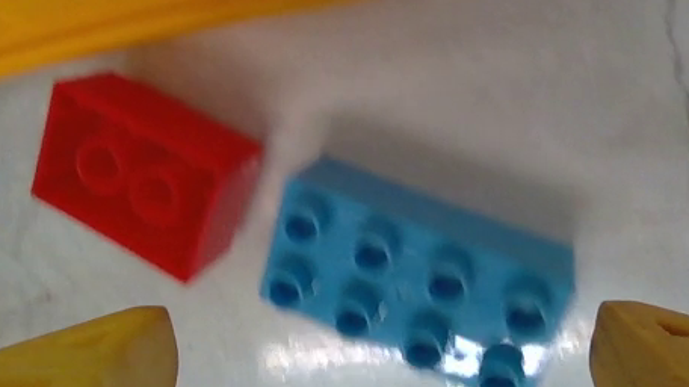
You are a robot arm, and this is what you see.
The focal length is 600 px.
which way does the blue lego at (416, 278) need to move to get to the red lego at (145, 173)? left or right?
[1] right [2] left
2
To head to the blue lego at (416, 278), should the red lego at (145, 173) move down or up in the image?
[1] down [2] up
1
